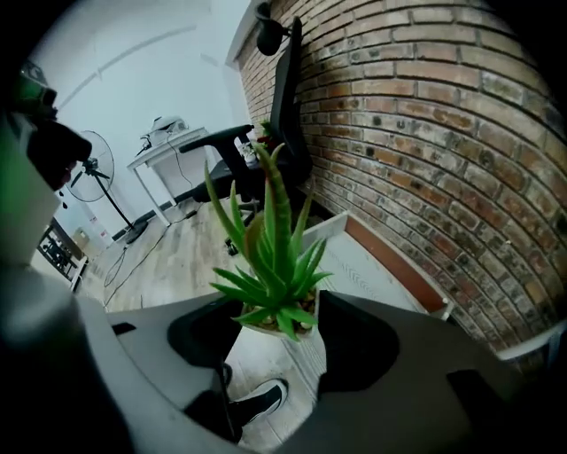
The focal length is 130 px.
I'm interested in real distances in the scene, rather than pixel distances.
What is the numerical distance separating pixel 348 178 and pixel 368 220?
0.736 ft

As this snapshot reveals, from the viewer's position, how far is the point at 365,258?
0.30 metres

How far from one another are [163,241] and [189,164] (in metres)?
1.01

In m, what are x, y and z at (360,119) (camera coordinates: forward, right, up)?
(0.389, 0.297, 0.409)

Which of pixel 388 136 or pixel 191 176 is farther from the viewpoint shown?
pixel 191 176

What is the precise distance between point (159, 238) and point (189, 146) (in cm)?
130.5

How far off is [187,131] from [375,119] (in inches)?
52.55

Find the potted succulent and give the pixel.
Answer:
(269, 258)

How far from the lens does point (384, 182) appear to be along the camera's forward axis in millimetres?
435

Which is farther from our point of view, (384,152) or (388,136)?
(384,152)

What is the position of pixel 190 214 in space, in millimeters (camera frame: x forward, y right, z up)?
(1300, -992, 136)

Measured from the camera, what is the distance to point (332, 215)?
0.83 meters

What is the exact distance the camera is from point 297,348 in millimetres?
195

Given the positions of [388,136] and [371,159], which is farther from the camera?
[371,159]

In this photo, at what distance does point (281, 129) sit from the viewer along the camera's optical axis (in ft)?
1.44

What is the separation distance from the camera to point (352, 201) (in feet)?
2.10

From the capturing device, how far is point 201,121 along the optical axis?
120.0cm

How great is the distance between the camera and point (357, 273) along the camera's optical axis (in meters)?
0.28
